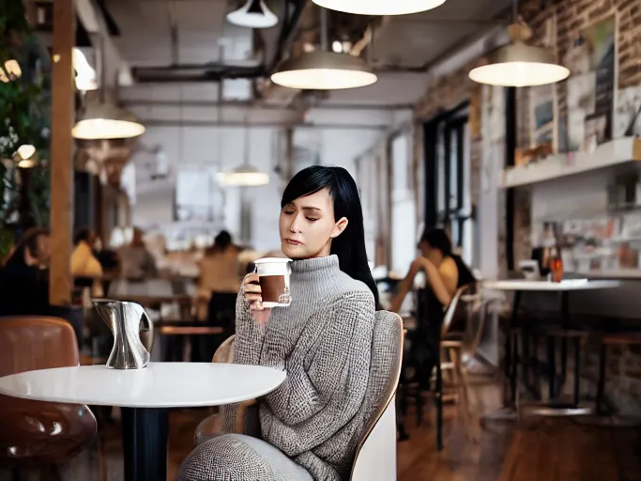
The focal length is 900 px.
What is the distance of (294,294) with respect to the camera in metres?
2.37

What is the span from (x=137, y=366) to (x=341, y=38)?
2899 millimetres

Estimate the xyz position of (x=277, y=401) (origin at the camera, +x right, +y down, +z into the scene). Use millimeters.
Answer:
(-106, 396, 2217)

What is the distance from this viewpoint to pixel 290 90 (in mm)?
4930

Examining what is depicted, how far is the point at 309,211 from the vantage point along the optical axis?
7.96 feet

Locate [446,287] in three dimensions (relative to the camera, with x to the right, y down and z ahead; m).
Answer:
(0.65, 0.25, 4.68)

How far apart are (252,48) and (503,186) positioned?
1.57 meters

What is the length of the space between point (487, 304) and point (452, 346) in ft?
0.92

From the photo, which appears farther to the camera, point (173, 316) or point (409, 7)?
point (173, 316)

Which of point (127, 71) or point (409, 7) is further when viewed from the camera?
point (127, 71)

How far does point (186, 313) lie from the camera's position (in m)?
4.98

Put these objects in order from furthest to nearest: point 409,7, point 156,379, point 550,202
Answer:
point 550,202, point 409,7, point 156,379

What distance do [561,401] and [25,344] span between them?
2572 millimetres

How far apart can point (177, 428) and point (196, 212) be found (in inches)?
46.6

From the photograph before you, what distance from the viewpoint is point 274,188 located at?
494cm

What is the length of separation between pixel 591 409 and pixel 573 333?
0.38m

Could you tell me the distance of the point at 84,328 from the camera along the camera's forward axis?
501cm

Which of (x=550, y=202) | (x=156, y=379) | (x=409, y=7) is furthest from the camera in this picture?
(x=550, y=202)

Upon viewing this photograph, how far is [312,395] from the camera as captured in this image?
7.28 ft

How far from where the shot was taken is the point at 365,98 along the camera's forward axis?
16.0 ft

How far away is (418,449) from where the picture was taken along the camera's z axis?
448 cm

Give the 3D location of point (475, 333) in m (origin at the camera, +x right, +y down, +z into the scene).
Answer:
(0.79, 0.47, 4.60)
